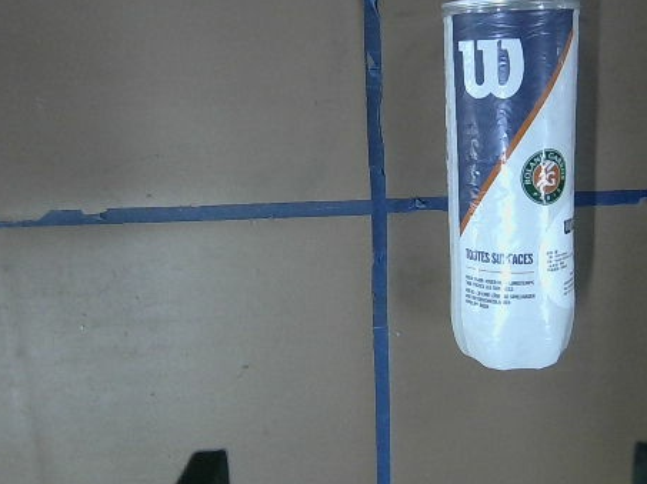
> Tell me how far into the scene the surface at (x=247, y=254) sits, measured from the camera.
44.1 cm
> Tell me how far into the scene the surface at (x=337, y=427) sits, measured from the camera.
47.4 cm
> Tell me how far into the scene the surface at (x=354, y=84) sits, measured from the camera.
40.9 cm
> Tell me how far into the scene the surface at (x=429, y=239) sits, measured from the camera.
43.5 cm
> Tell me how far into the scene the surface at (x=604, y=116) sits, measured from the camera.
40.8 cm
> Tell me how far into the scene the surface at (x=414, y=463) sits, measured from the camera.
48.0 cm
